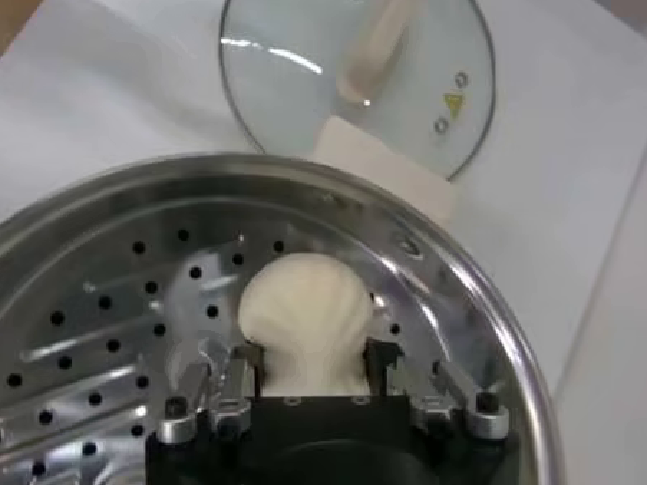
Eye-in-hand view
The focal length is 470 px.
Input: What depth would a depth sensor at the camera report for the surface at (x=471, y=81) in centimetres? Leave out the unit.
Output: 49.0
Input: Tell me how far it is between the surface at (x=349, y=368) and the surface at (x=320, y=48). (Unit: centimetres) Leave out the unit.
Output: 33.6
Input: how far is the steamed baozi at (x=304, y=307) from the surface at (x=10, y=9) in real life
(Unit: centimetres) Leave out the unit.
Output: 122.8
